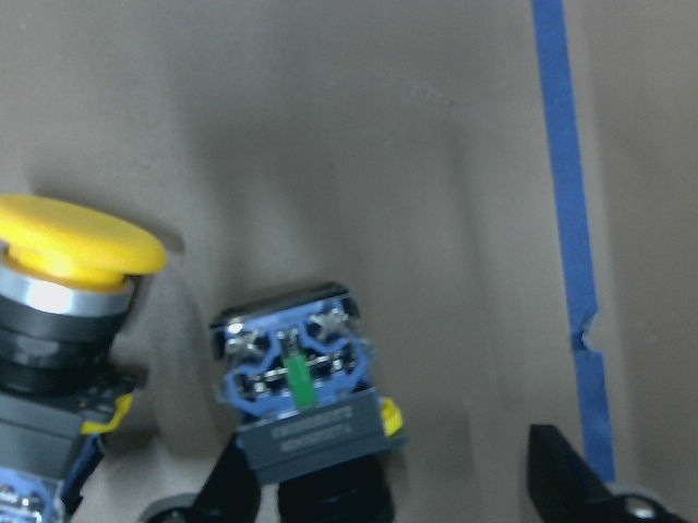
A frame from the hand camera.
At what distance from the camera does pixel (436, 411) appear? 15.3 centimetres, roughly.
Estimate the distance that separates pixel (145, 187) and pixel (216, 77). The distance is about 3.5 centimetres.
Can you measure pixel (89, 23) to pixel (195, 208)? That's roughly 5.3 centimetres.
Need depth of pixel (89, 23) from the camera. It's roughly 12.8 centimetres from the lens.
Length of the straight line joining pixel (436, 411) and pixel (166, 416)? roughly 7.8 centimetres
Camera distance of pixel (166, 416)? The camera is 14.0 centimetres from pixel (166, 416).
